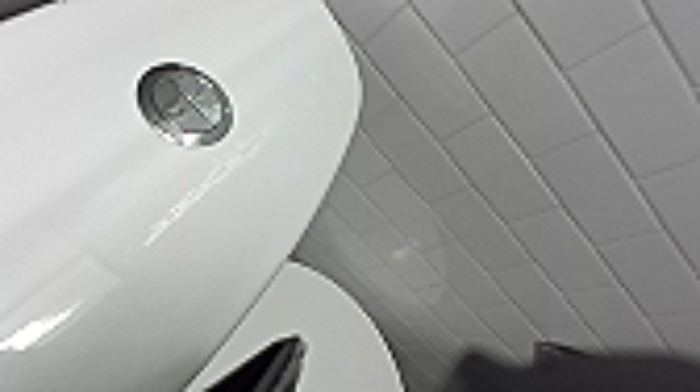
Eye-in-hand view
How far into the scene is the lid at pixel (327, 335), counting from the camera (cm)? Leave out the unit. 68
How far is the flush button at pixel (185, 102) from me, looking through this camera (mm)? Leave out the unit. 238
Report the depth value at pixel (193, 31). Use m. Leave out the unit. 0.26
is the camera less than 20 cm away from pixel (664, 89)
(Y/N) N
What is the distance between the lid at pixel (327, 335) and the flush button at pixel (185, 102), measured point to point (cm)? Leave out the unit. 54
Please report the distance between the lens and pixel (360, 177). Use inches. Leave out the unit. 23
